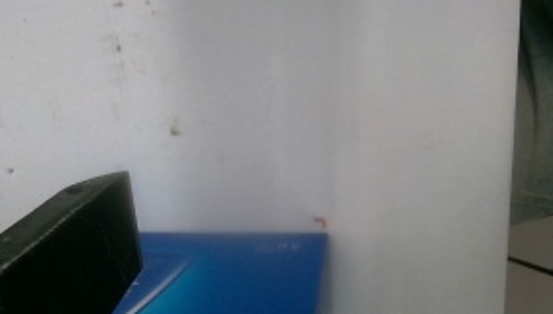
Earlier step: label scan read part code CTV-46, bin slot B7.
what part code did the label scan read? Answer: CTV-46
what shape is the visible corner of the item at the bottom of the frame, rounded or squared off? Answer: Its visible corner is squared off, with straight edges.
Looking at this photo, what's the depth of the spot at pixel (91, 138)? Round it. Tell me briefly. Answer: Estimated at 36 cm.
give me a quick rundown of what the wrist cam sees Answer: A flat blue item, maybe a box, sits at the bottom of the frame on a pale surface with some dark specks and a small red mark. A black gripper finger comes in from the lower left. Past the surface's right edge there's something dark and what looks like a tiled floor.
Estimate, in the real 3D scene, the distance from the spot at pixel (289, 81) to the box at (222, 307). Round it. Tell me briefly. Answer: Around 17 cm.
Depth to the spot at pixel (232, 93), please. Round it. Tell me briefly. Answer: Maybe 33 cm.
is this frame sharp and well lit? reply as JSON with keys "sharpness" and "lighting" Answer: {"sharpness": "soft", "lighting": "dim"}
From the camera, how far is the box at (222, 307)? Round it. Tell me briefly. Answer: About 24 cm from the camera.
